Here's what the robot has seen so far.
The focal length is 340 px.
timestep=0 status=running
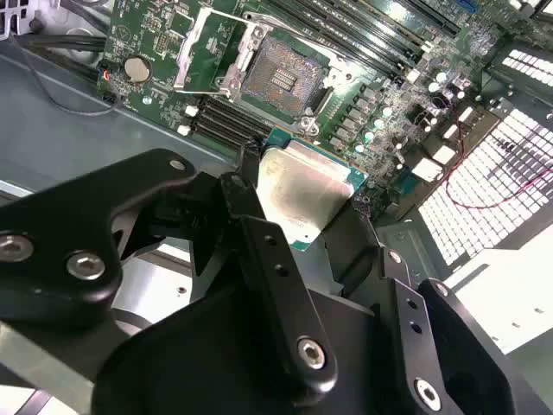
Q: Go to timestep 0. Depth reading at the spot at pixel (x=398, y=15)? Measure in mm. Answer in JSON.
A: {"value_mm": 259}
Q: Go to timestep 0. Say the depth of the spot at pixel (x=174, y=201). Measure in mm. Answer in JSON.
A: {"value_mm": 101}
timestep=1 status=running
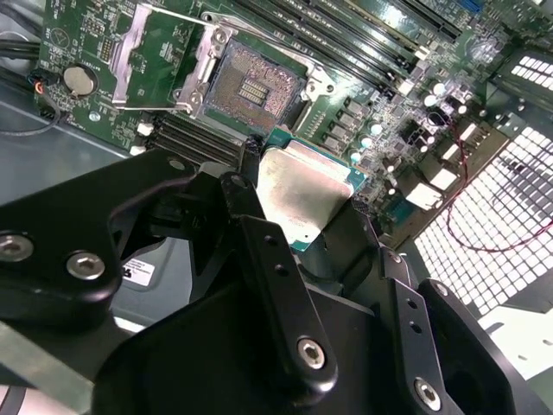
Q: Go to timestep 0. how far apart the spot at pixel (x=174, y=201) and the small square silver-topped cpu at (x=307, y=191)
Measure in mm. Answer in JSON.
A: {"value_mm": 59}
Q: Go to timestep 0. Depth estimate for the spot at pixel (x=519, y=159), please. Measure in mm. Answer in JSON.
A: {"value_mm": 240}
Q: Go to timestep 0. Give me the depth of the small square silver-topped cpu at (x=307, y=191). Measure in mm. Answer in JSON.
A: {"value_mm": 142}
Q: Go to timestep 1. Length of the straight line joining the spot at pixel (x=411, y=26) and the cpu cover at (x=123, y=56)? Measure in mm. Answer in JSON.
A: {"value_mm": 178}
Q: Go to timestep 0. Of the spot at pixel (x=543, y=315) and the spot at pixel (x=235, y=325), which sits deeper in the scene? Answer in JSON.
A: {"value": "spot at pixel (x=543, y=315)"}
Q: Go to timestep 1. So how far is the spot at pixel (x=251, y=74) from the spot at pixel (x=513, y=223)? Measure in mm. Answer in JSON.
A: {"value_mm": 191}
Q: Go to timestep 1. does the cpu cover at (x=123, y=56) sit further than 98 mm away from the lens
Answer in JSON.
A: {"value": true}
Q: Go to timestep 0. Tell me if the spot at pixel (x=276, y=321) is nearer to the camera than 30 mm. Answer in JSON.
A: {"value": false}
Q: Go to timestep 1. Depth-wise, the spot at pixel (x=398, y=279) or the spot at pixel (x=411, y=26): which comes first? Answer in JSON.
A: {"value": "spot at pixel (x=398, y=279)"}
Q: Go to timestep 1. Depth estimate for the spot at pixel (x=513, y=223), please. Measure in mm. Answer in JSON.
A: {"value_mm": 200}
